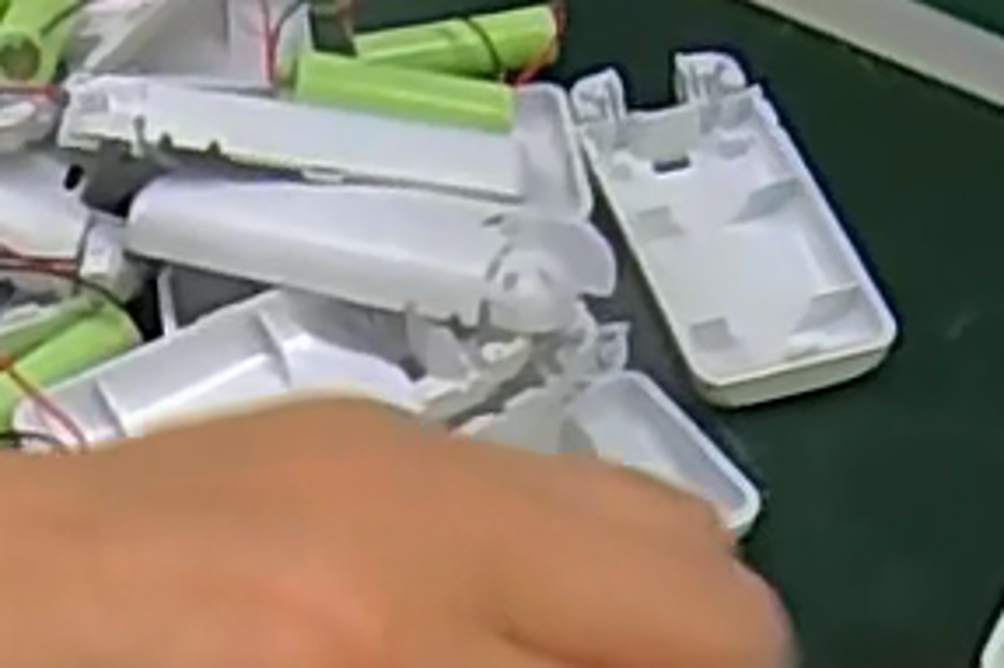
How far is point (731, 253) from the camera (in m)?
0.44
